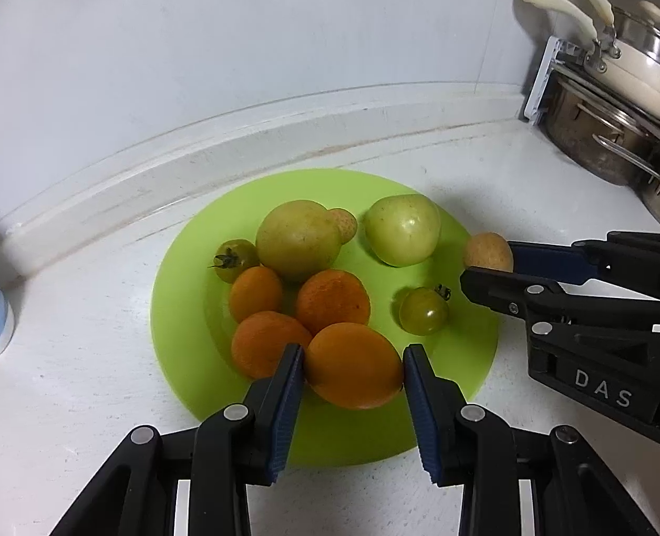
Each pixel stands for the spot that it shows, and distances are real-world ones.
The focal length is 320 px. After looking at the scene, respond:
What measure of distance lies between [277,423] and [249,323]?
0.075 meters

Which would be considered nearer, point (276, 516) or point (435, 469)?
point (435, 469)

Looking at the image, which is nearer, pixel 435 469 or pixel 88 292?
pixel 435 469

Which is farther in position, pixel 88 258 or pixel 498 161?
pixel 498 161

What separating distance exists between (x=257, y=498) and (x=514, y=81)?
1.945 ft

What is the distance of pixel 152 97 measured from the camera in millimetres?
203

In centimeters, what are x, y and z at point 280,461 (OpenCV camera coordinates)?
(-1.4, 5.2, 7.5)

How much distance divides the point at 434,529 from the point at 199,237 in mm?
232

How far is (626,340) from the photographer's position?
61mm

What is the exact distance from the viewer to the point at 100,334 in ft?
0.604

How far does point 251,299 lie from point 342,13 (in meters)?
0.256

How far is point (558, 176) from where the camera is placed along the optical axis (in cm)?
33.3

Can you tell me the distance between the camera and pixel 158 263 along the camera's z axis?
0.226m

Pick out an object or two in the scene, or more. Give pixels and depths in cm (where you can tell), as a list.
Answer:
- white counter (542, 187): 31.0 cm
- green plate (184, 261): 20.2 cm
- small brown fruit (346, 223)

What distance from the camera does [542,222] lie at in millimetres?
270

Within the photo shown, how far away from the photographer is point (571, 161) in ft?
1.210

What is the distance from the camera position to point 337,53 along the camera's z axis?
256mm

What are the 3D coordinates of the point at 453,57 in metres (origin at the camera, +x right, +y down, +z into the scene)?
(0.146, -0.260, 0.313)
